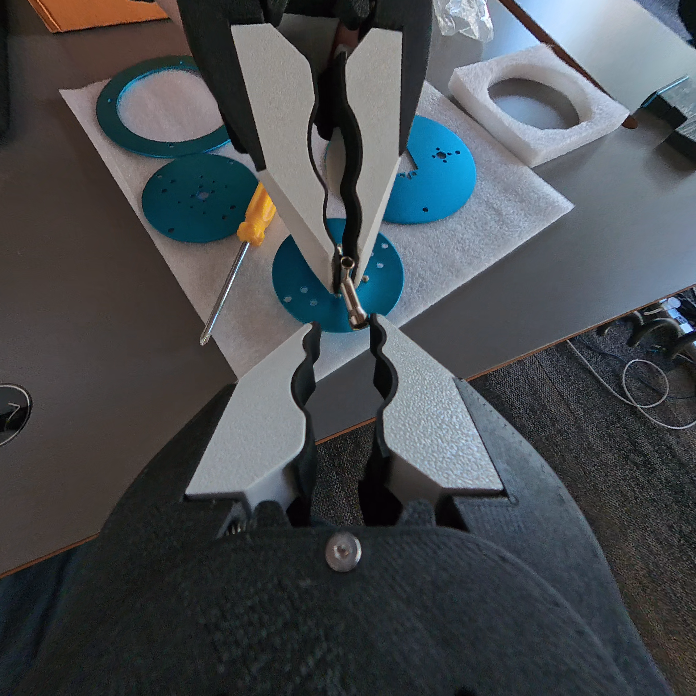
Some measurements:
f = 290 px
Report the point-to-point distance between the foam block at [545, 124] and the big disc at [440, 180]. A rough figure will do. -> approx. 0.14 m
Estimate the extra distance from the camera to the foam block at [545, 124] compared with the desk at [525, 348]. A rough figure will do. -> approx. 0.08 m
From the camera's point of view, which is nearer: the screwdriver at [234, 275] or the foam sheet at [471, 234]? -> the screwdriver
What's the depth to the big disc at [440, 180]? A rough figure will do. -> approx. 0.23 m
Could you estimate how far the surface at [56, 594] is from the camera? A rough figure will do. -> approx. 0.24 m
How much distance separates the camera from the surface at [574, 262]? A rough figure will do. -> approx. 0.21 m
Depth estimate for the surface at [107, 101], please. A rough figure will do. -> approx. 0.23 m
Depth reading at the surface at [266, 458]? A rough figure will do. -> approx. 0.07 m
